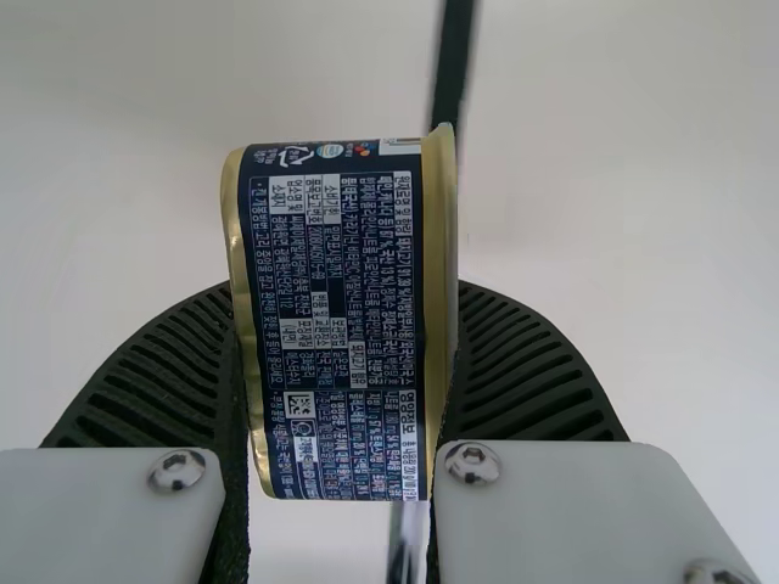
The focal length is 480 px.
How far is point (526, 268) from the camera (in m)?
0.265
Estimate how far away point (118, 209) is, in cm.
24.9
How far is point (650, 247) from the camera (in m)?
0.270
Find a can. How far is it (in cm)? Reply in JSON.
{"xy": [342, 228], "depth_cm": 9.4}
